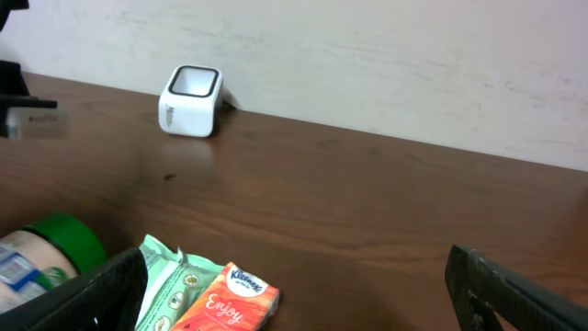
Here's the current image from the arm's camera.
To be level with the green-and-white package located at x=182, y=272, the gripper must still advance 10.9 cm.
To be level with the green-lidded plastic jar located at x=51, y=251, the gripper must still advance 8.8 cm.
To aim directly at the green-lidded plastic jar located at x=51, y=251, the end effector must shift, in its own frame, down.
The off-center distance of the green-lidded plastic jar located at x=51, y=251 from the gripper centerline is 16.6 cm to the left.
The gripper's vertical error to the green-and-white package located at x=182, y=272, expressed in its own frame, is 10.8 cm down.
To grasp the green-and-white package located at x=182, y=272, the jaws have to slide left.
